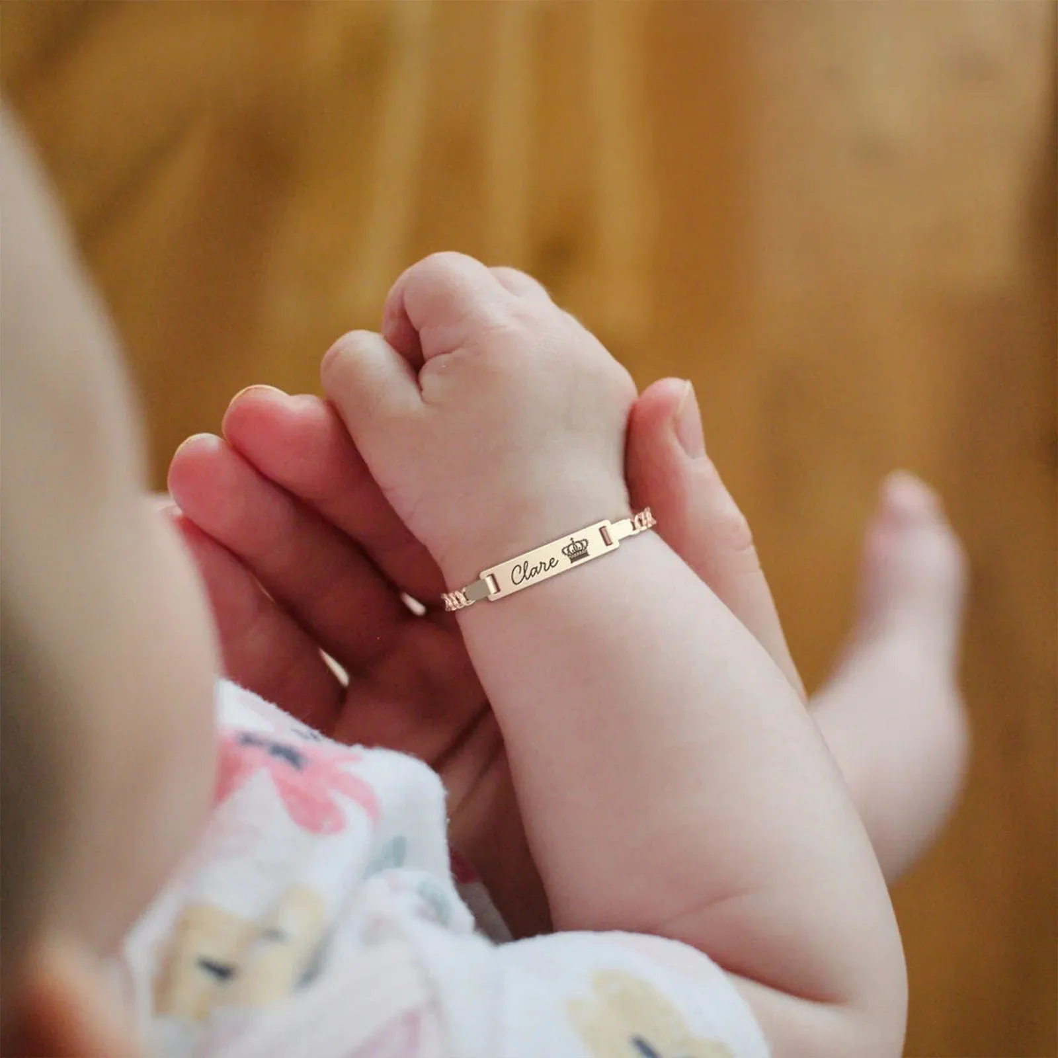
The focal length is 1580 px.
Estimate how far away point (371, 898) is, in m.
0.257
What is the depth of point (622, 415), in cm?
33.4
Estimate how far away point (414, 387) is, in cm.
31.3
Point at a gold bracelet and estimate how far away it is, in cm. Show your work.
Position in the image: (549, 560)
Edge pixels: (446, 604), (653, 516)
Size in the image = sqrt((653 - 446)^2 + (604 - 516)^2) = 225 px
Physical size ≈ 4.3 cm
Depth = focal length * physical size / size in the image = 1580 * 4.3 / 225 = 30.2 cm
